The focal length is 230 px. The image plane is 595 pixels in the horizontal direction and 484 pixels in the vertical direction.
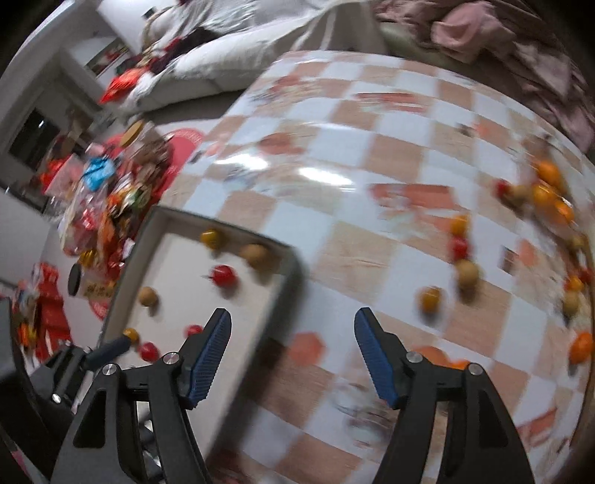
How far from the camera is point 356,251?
0.652 ft

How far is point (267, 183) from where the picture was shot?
9.96 inches

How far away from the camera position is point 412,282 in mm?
175

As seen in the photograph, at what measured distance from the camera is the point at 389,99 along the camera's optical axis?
0.249m

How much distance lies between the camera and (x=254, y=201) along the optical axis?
9.83 inches

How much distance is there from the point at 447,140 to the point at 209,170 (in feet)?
1.043

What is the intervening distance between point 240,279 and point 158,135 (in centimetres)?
73.7

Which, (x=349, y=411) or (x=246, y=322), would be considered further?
(x=246, y=322)

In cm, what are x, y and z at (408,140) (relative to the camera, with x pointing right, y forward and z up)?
(13.6, 21.9, 13.2)

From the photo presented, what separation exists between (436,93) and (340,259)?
0.999 ft

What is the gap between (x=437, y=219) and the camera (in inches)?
7.23

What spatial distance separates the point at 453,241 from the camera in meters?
0.165

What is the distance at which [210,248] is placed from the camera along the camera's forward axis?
9.06 inches

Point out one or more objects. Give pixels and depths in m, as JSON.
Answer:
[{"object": "checkered table", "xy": [372, 194], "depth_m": 0.211}, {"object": "box", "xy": [293, 260], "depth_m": 0.181}]

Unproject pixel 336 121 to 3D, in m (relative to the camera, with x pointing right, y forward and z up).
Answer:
(0.058, 0.257, 0.171)

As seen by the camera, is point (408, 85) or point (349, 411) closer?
point (349, 411)

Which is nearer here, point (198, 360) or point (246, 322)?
point (198, 360)

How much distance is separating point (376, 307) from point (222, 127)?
1.133 feet
